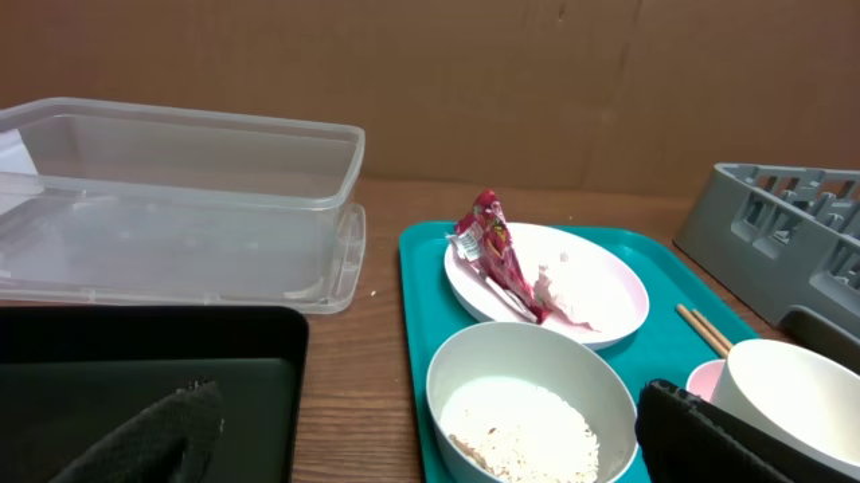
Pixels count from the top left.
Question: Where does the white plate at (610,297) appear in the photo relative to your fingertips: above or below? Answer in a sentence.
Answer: In the photo, the white plate at (610,297) is above the fingertips.

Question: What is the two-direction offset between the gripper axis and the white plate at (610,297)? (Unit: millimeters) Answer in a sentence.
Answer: The in-plane displacement from the gripper axis to the white plate at (610,297) amounts to 169 mm to the right and 154 mm down.

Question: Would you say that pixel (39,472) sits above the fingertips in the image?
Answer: No.

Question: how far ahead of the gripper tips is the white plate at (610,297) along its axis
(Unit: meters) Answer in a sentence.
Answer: Along the gripper's pointing direction, the white plate at (610,297) lies ahead of the fingertips by 0.275 m.

